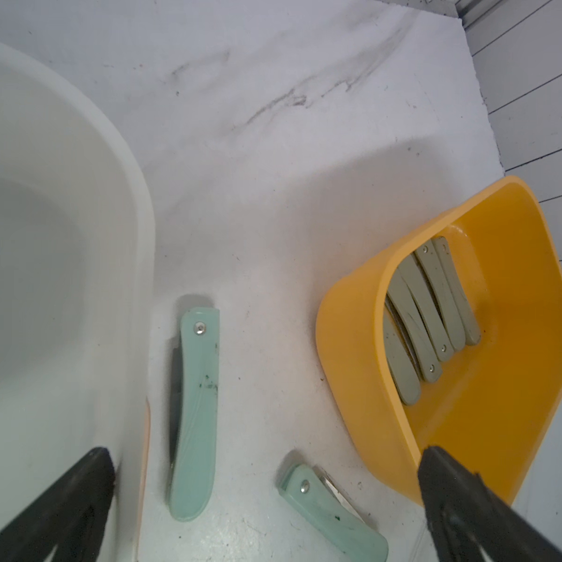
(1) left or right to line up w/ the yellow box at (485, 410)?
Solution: Pretty sure it's right.
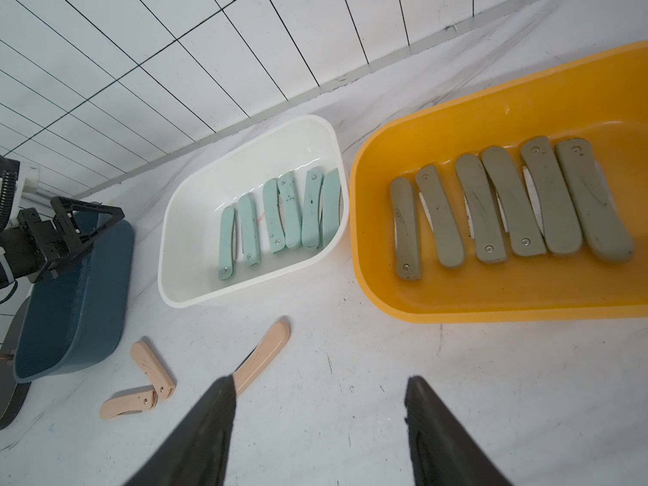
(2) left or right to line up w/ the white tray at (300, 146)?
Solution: Pretty sure it's left.
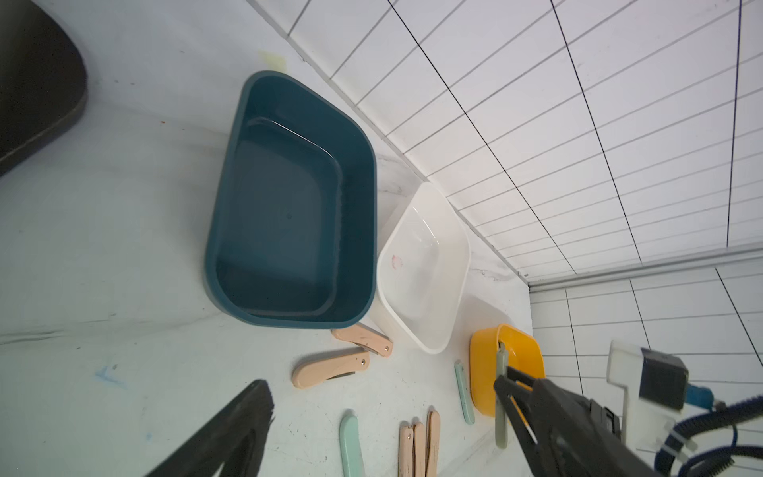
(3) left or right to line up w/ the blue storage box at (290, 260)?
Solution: Pretty sure it's left.
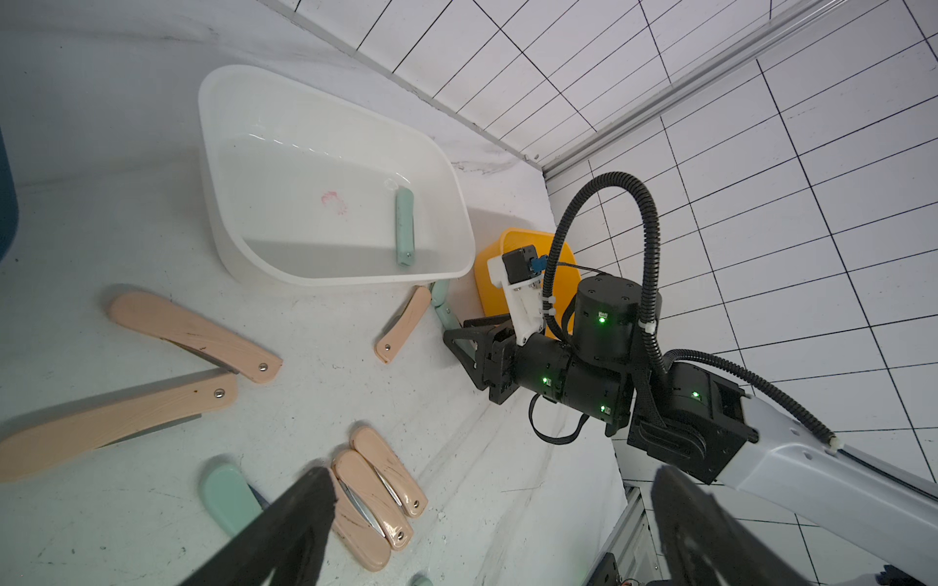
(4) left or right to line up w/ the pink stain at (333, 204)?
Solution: Pretty sure it's left.
